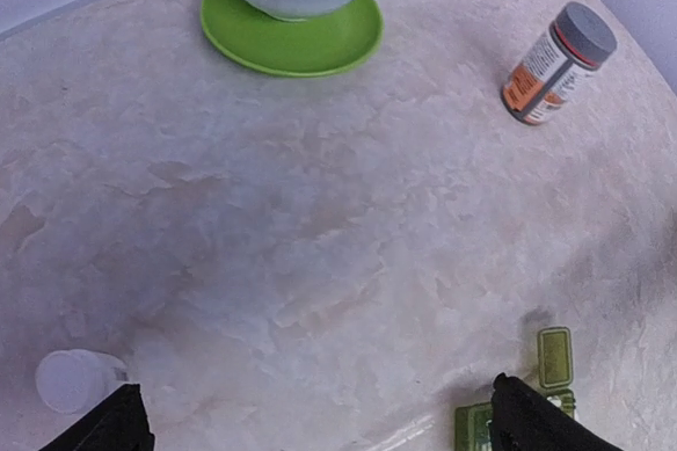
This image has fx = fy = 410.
If a person nudged the pill bottle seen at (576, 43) into line with the gripper, toward which side of the image would they nudge it? left
Does a 0.4 metres forward stroke of the gripper leave the fingertips short of the pill bottle? Answer yes or no. no
